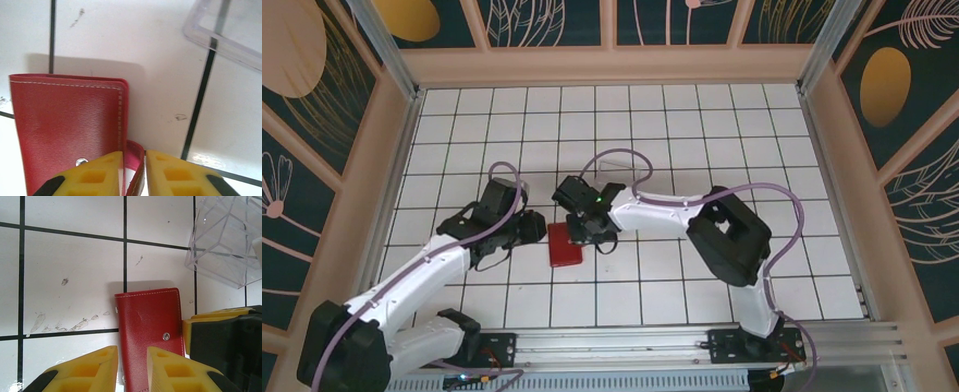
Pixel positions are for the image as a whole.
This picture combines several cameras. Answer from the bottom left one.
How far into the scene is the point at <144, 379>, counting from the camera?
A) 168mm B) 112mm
A)
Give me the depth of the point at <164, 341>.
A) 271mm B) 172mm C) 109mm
B)
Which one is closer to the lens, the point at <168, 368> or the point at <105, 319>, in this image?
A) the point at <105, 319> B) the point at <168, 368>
B)
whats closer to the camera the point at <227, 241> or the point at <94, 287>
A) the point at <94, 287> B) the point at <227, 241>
A)
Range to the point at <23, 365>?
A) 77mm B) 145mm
B)
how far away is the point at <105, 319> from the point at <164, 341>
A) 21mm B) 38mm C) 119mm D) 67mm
D)
